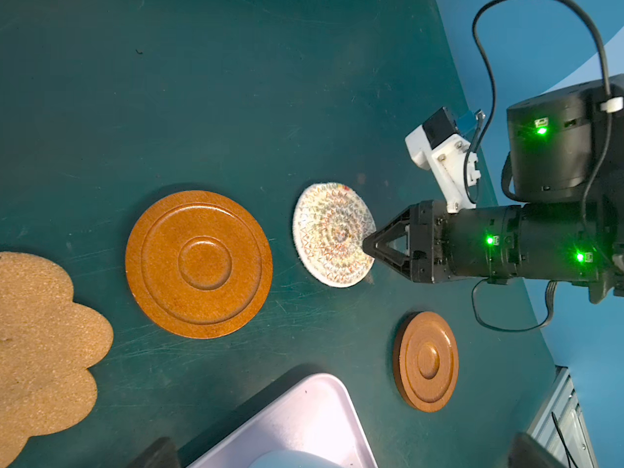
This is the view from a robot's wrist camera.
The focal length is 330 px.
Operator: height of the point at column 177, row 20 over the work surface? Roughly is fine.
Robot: 0.00 m
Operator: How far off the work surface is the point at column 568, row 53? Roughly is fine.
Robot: 0.13 m
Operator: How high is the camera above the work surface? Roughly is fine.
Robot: 0.27 m
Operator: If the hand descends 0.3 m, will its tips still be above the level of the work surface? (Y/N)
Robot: N
